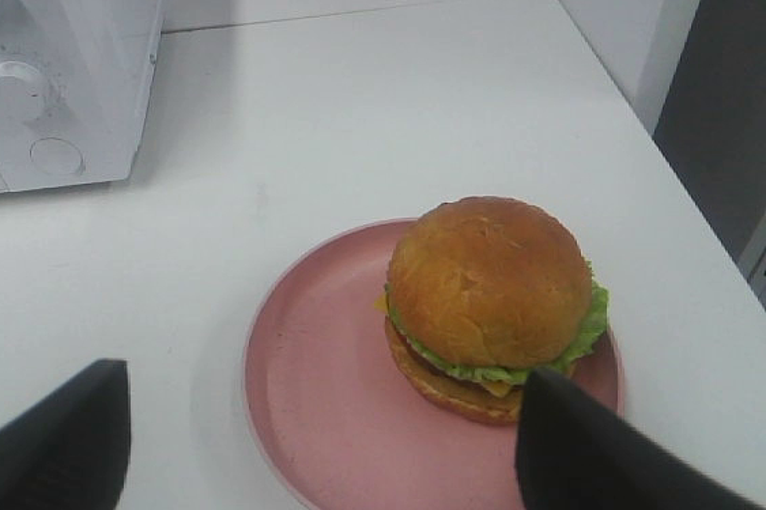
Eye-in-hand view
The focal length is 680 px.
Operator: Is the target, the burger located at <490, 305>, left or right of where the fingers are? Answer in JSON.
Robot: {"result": "right"}
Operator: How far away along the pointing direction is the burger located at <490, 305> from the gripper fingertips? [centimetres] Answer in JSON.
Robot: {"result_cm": 17.9}
